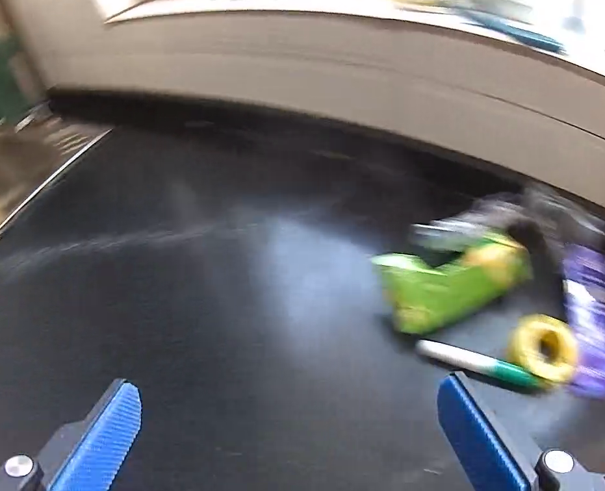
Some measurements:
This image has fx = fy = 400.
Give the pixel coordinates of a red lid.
Not in view
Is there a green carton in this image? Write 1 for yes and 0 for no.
1
